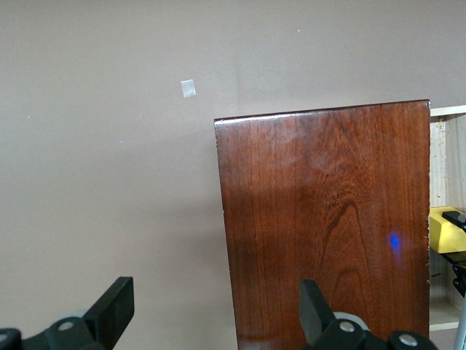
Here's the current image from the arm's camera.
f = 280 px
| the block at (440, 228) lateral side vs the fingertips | Right |
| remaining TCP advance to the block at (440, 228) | 21.5 centimeters |
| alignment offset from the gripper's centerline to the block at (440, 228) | Right: 29.0 centimeters, down: 2.5 centimeters |
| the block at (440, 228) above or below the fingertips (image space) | Above |
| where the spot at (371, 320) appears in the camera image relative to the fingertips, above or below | Below |
